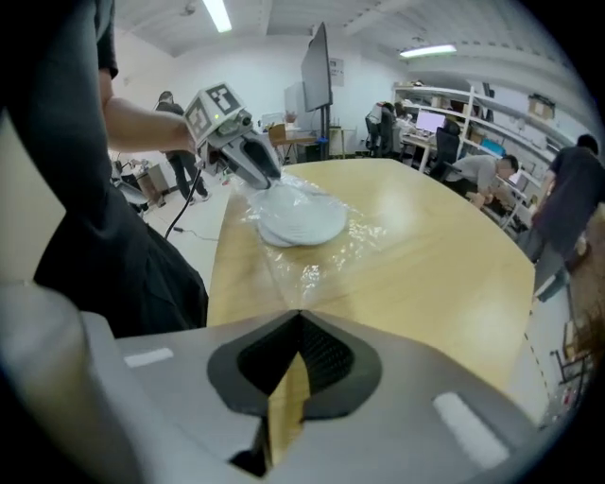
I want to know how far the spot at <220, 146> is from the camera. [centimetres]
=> about 18.1 cm
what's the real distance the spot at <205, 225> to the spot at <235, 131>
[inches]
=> about 73.6 in
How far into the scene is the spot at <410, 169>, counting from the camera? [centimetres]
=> about 40.3 cm
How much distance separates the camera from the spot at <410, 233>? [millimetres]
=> about 186 mm
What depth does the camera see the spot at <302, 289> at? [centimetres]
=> about 14.0 cm
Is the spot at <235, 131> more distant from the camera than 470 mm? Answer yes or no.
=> no
